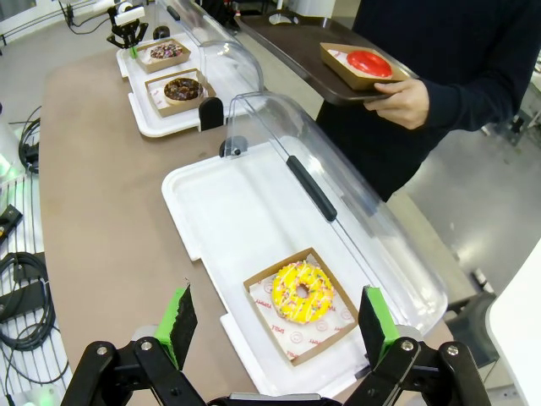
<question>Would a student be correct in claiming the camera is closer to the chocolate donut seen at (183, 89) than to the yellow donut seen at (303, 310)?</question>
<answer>No.</answer>
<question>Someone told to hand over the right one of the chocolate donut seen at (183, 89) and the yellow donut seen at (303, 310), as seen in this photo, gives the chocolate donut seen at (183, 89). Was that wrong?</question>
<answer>Yes.</answer>
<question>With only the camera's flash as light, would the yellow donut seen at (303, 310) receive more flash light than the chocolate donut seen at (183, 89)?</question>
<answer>Yes.</answer>
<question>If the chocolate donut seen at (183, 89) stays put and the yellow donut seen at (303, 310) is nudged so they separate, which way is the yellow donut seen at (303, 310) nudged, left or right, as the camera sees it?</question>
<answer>Right.</answer>
